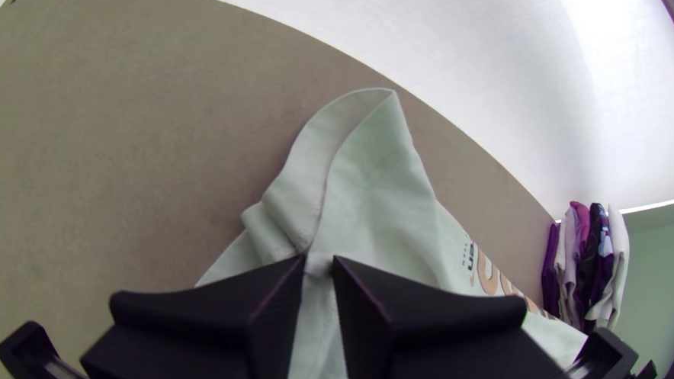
What is the direct line distance between the surface at x=240, y=88 and the surface at x=296, y=213 in cm?
approximately 7.7 cm
Estimate the distance from the camera to the surface at x=174, y=49. I need it in cm.
approximately 11.3 cm
How far is the surface at x=118, y=159 from me, looking through this camera in cm?
approximately 9.3 cm
distance from camera to the surface at x=272, y=24 in cm?
approximately 14.9 cm
Give an estimate of the distance between the surface at x=118, y=159 and the surface at x=272, y=24. I need it in cm.
approximately 12.8 cm
How far does the surface at x=483, y=219 lie from the point of view of this shot in cm?
approximately 25.2 cm
